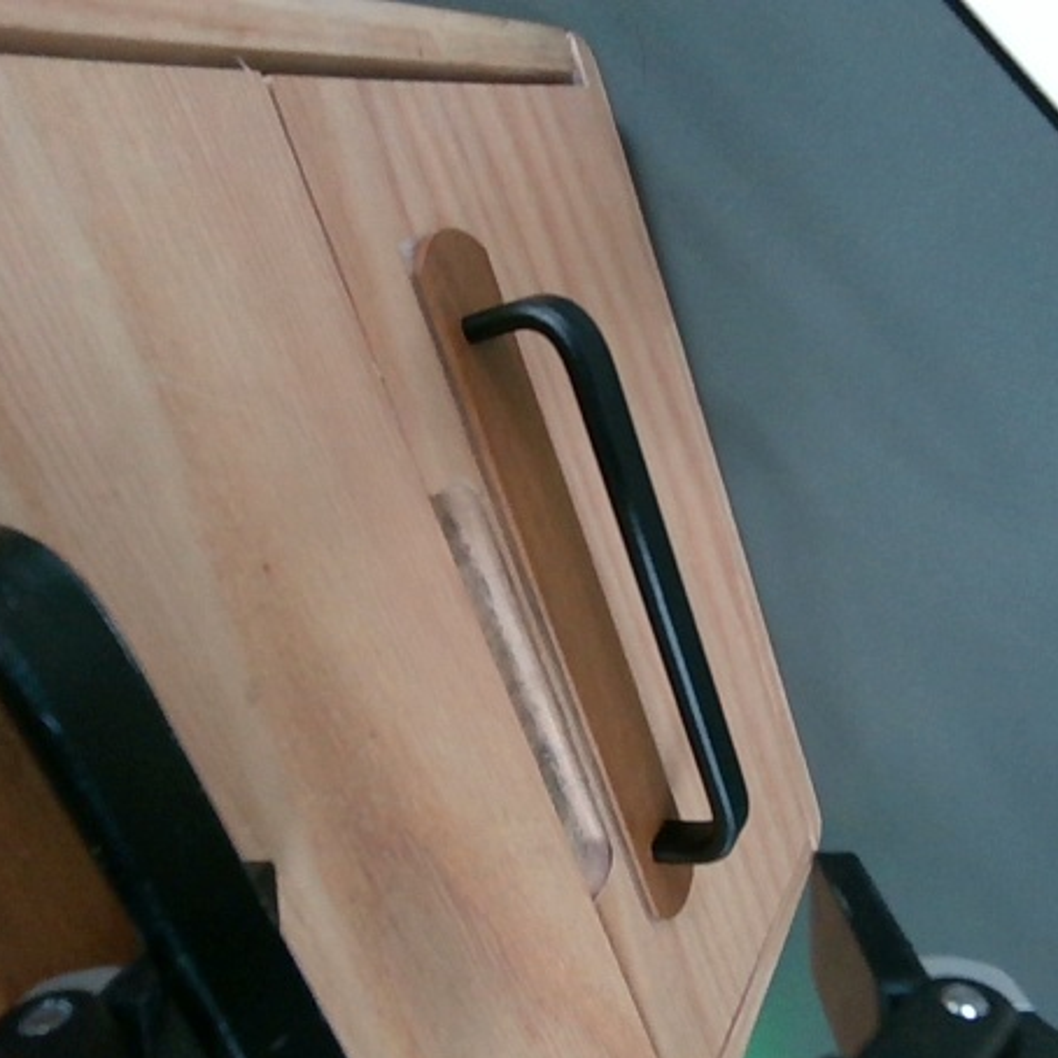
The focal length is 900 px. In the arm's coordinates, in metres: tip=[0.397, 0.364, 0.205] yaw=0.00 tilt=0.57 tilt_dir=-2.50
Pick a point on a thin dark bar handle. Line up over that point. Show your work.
Thin dark bar handle: pixel (688, 840)
Spot straight below the gripper: (843, 458)
Gap right in the image ≈ -0.008 m
Gap up in the image ≈ -0.079 m
Image right, in the arm's axes = (cos(yaw), sin(yaw)) = (cos(0.00), sin(0.00)) = (1.000, 0.000)
Image up, in the arm's axes = (-sin(yaw), cos(yaw)) = (0.000, 1.000)
Move = gap right × image right + gap up × image up = -0.008 × (1.000, 0.000) + (-0.079) × (0.000, 1.000) = (-0.008, -0.079) m
Goal = tip + move = (0.397, 0.364) + (-0.008, -0.079) = (0.389, 0.285) m
Length of the move = √((-0.008)² + (-0.079)²) = 0.079 m
Lined up before the move (within 0.02 m)? 0.079 ≥ 0.02, so no
